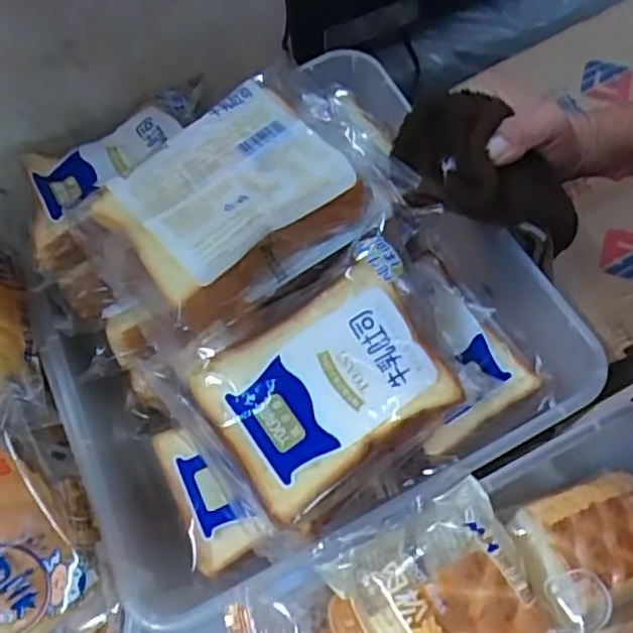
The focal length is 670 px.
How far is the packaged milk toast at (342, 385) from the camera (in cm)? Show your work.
Endpoints: (226, 448), (422, 321)
Actual size ≈ 11.0 cm
Apparent size = sqrt((422 - 226)^2 + (448 - 321)^2) = 234 px
Distance from the camera = focal length * actual size / apparent size = 670 * 11.0 / 234 = 31.5 cm
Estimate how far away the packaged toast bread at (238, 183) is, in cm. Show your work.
Endpoints: (134, 290), (348, 128)
Actual size ≈ 12.7 cm
Apparent size = sqrt((348 - 134)^2 + (290 - 128)^2) = 268 px
Distance from the camera = focal length * actual size / apparent size = 670 * 12.7 / 268 = 31.8 cm
